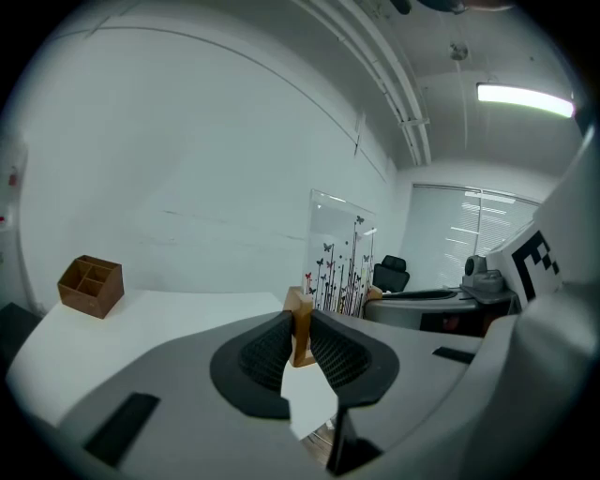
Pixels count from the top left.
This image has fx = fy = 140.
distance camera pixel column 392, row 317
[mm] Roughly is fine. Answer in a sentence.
The camera sees pixel column 392, row 317 at a depth of 98 millimetres.

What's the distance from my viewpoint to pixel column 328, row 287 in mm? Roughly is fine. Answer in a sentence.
From the viewpoint of this photo, pixel column 328, row 287 is 118 millimetres away.

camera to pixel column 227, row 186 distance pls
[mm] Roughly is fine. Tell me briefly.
The depth of pixel column 227, row 186 is 676 millimetres.

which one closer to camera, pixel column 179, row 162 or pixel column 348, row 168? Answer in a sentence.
Comparing pixel column 179, row 162 with pixel column 348, row 168, the nearer to the camera is pixel column 179, row 162.

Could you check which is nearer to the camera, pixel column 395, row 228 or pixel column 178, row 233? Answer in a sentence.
Between pixel column 178, row 233 and pixel column 395, row 228, the nearer to the camera turns out to be pixel column 178, row 233.

